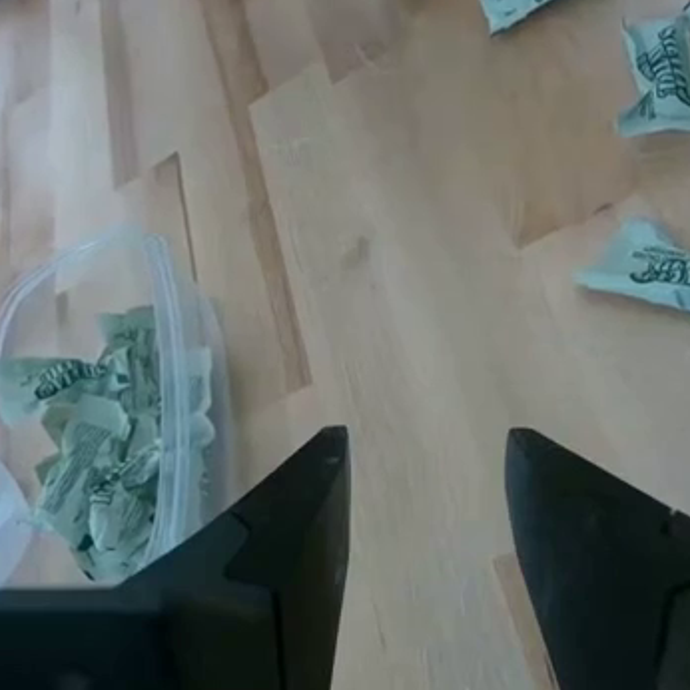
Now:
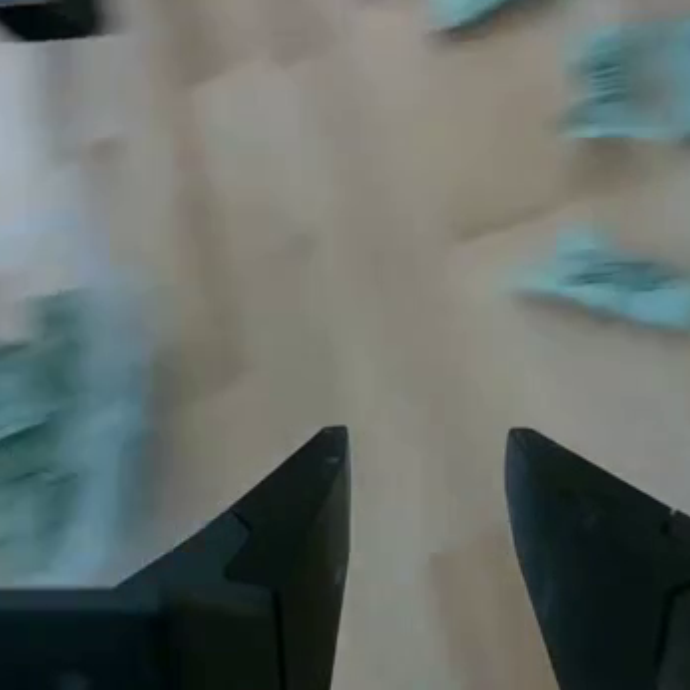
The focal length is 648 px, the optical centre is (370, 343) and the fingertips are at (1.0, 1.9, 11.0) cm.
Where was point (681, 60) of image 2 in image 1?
out of view
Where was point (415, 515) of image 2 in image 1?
[480, 517]
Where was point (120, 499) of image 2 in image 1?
[192, 505]
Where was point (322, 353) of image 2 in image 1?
[385, 357]
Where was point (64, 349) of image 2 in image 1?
[138, 363]
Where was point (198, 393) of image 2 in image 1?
[265, 400]
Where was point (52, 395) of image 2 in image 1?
[126, 406]
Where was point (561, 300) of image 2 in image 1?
[624, 298]
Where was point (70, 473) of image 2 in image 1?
[144, 480]
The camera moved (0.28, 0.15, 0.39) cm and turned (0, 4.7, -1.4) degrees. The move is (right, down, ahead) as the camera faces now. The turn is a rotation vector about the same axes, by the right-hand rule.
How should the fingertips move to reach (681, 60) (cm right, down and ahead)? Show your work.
Match in image 1: out of view, so can't triangulate
Depth ≈ 20.6 cm
Right of the camera ≈ 10.0 cm
Down from the camera ≈ -9.1 cm
Offset = (right, down, depth) - fingertips = (10.0, -9.1, 20.6) - (1.0, 1.9, 11.0) = (9.0, -11.0, 9.6) cm
Between the fingers? no
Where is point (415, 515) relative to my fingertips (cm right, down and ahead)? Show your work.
Match in image 1: (480, 517)
Lens distortion: small
With the camera's turn undone = (480, 517) rotated by (0, -4.7, 1.4) degrees = (422, 517)
Parallax in x = 422 - 415 = 7 px, too small to triangulate
Depth ≈ 19.5 cm
Right of the camera = (x - centre x) × depth / focal length = (415 - 370) × 19.5 / 648 = 1.4 cm
Down from the camera = (y - centre y) × depth / focal length = (515 - 343) × 19.5 / 648 = 5.2 cm
Offset = (right, down, depth) - fingertips = (1.4, 5.2, 19.5) - (1.0, 1.9, 11.0) = (0.4, 3.3, 8.5) cm
Between the fingers? no
